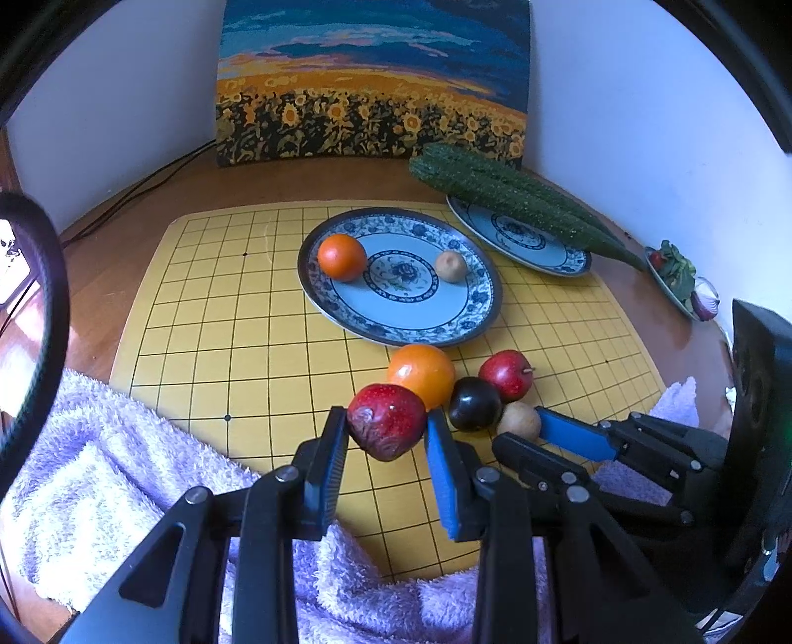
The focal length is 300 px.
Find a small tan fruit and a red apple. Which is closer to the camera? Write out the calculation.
Small tan fruit: at (449, 264), depth ≈ 20.7 cm
Red apple: at (386, 416), depth ≈ 10.5 cm
Depths: 10.5 < 20.7
Closer: red apple
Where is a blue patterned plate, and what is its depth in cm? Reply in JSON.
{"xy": [400, 302], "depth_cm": 20.2}
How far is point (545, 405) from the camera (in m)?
0.18
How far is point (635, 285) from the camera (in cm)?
30.7
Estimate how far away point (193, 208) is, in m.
0.26
